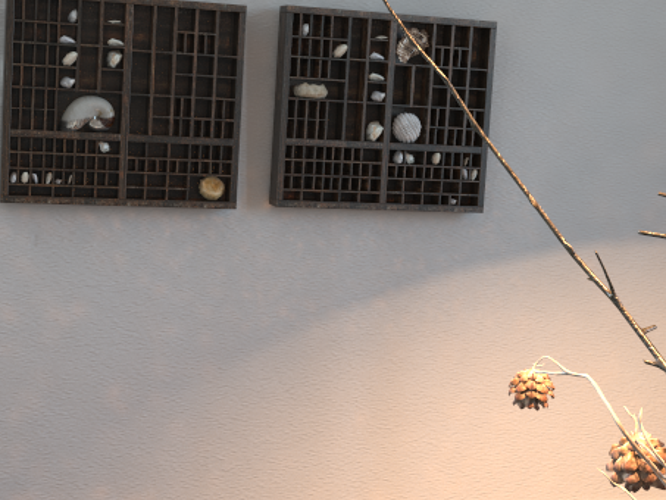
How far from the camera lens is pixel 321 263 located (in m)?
2.80

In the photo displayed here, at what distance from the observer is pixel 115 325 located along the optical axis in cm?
268

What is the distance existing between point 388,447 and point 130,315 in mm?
648

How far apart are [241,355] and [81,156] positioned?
534 millimetres

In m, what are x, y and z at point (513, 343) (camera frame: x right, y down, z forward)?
(0.41, 0.21, 2.95)

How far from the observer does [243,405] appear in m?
2.78

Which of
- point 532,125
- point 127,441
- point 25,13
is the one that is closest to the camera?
point 25,13

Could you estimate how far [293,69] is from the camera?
2698mm

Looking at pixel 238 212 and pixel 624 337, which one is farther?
pixel 624 337

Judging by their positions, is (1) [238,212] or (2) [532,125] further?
(2) [532,125]

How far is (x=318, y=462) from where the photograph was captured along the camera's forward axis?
2.84 metres

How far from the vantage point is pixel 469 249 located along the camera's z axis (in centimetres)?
290

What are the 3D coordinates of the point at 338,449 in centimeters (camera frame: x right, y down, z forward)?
(1, 43, 285)

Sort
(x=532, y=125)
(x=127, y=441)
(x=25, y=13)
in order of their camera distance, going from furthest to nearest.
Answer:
(x=532, y=125) → (x=127, y=441) → (x=25, y=13)

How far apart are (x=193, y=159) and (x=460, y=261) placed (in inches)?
25.8

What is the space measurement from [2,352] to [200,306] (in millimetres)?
408

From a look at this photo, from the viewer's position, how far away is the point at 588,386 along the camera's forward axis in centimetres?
301

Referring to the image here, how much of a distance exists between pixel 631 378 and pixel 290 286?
0.86m

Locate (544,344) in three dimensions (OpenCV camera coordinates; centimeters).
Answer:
(48, 22, 297)

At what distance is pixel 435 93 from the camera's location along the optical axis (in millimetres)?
2817

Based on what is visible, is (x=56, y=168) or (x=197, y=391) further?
(x=197, y=391)

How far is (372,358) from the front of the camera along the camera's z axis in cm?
285

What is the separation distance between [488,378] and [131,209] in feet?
2.92
